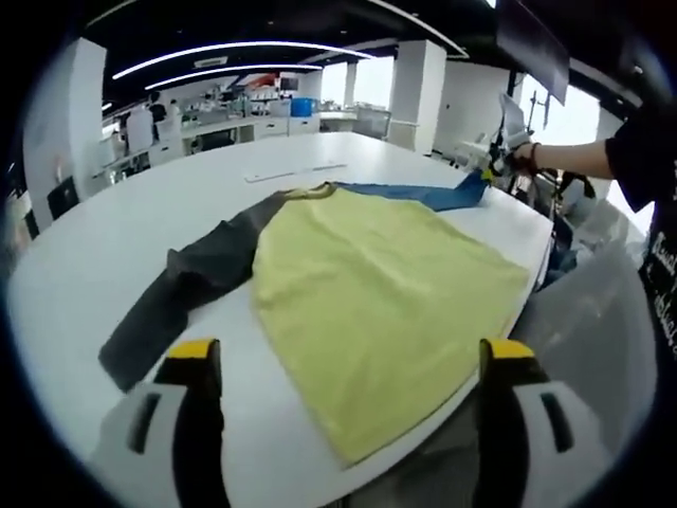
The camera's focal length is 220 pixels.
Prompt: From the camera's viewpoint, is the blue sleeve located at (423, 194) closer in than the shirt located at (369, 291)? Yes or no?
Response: no

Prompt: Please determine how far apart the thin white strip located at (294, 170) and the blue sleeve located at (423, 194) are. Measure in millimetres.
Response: 344

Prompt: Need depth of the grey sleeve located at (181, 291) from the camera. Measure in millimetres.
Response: 201

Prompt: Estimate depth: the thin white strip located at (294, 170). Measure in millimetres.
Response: 573

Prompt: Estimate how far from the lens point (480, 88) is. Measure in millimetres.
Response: 3237

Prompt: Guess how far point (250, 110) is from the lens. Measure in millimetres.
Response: 4625

